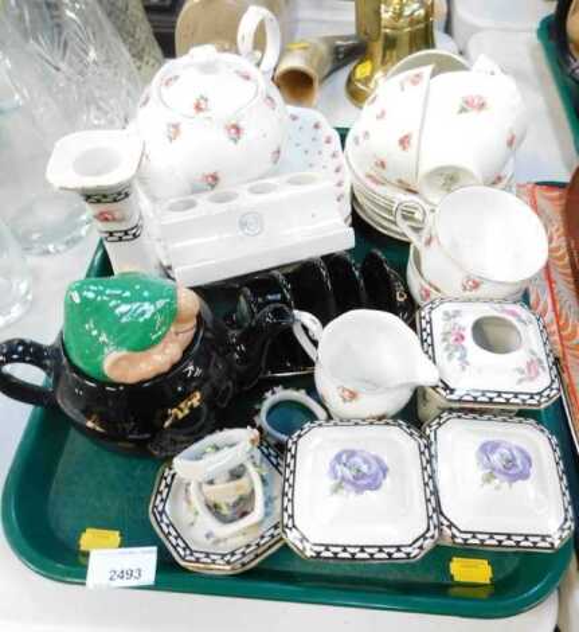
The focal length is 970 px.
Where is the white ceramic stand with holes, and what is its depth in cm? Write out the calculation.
Pixel: (253, 227)
Opposite edges: (165, 245), (339, 210)
Apparent size = sqrt((339 - 165)^2 + (245 - 210)^2) = 177 px
Real size: about 14.2 cm
Depth = focal length * real size / apparent size = 970 * 14.2 / 177 = 77.8 cm
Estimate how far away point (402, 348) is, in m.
0.693
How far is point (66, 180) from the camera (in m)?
0.652
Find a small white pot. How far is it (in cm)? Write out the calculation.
Pixel: (364, 362)
Opposite edges: (294, 332), (434, 383)
Apparent size = sqrt((434 - 294)^2 + (383 - 332)^2) = 149 px
Real size: about 10.7 cm
Depth = focal length * real size / apparent size = 970 * 10.7 / 149 = 69.7 cm
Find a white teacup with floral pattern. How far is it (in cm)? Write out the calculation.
Pixel: (478, 244)
Opposite edges: (401, 229), (547, 250)
Apparent size = sqrt((547 - 401)^2 + (250 - 229)^2) = 148 px
Real size: about 11.7 cm
Depth = focal length * real size / apparent size = 970 * 11.7 / 148 = 76.7 cm
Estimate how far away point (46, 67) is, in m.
0.911
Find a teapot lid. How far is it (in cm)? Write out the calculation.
Pixel: (208, 84)
Opposite edges: (153, 88), (262, 81)
Apparent size = sqrt((262 - 153)^2 + (88 - 81)^2) = 109 px
Real size: about 8.8 cm
Depth = focal length * real size / apparent size = 970 * 8.8 / 109 = 78.3 cm
